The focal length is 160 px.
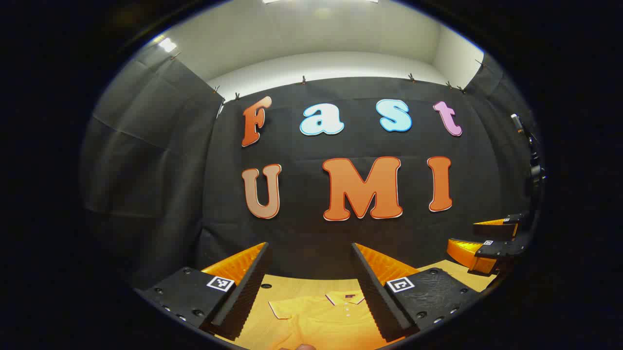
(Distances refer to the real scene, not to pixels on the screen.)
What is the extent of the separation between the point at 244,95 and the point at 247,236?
1.364m

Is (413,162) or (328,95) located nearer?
(413,162)

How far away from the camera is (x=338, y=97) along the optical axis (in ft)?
2.875

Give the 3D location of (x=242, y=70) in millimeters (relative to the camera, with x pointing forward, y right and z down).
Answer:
(1755, -1103, -1965)

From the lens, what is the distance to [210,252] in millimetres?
745

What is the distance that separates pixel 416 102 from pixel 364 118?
17.03 inches

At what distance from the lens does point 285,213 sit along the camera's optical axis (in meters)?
0.787

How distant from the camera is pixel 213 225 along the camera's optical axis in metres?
0.821

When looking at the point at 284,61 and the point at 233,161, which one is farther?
the point at 284,61

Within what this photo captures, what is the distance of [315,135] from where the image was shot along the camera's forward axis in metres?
0.842

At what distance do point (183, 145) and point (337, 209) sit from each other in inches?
40.33

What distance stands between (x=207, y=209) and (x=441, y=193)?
4.600ft

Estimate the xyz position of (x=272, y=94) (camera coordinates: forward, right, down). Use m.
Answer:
(1.028, -0.301, -0.734)

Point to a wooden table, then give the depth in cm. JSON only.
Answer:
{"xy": [287, 284], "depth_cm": 62.7}

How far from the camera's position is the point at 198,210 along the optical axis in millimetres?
795

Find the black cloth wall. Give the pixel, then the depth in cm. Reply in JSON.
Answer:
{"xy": [302, 238], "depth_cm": 74.7}

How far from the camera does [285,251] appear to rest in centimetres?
75.2

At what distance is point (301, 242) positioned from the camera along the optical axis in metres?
0.744

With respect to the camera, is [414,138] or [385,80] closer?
[414,138]
